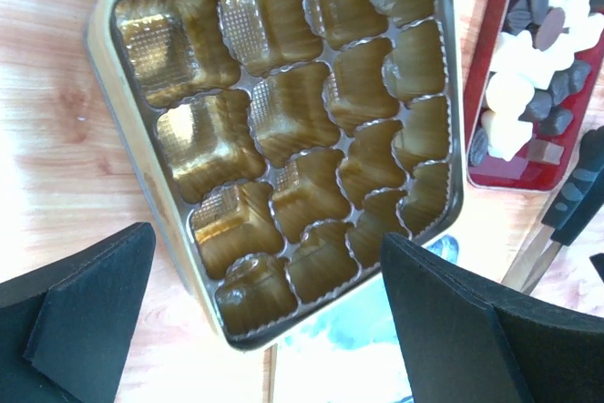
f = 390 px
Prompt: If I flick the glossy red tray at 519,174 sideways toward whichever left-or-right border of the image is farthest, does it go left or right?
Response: left

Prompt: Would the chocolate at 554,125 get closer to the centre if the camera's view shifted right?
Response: yes

